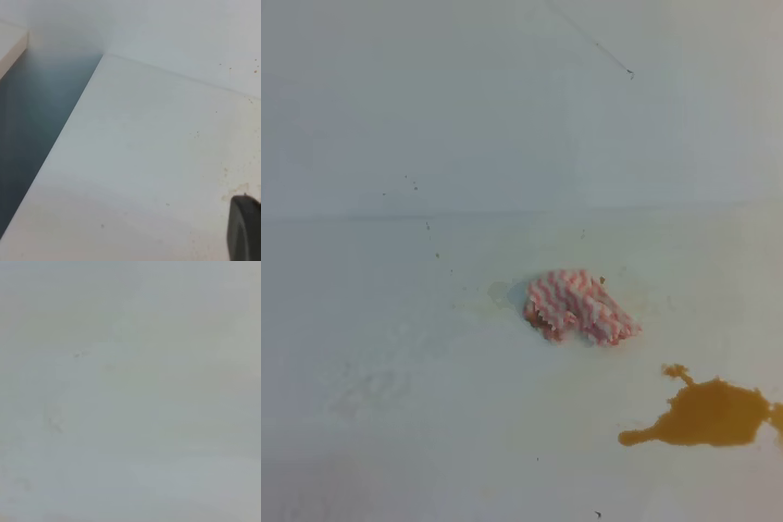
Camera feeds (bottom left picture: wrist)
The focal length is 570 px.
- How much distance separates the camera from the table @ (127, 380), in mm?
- 415 millimeters
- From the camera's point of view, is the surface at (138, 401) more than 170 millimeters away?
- yes
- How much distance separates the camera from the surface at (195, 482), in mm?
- 337 millimeters
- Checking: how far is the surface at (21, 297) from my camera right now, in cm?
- 50.7 centimeters
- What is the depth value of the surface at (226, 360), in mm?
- 441 millimeters
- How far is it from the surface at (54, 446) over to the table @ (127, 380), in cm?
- 8.6 centimeters
